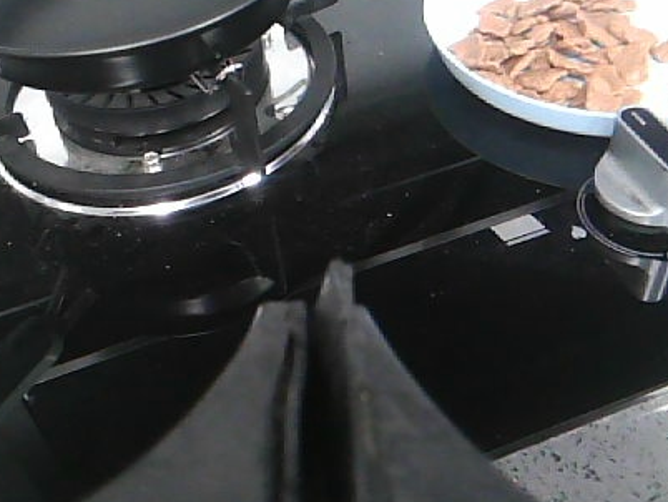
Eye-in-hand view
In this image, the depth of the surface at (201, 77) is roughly thirty-three centimetres.
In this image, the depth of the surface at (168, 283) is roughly thirty-three centimetres.
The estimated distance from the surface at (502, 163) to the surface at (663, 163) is eight centimetres.
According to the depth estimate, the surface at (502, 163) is thirty-seven centimetres from the camera.
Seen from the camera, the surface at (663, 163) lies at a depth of thirty centimetres.
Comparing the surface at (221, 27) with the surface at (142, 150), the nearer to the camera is the surface at (221, 27).
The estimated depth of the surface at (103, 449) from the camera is twenty-nine centimetres.
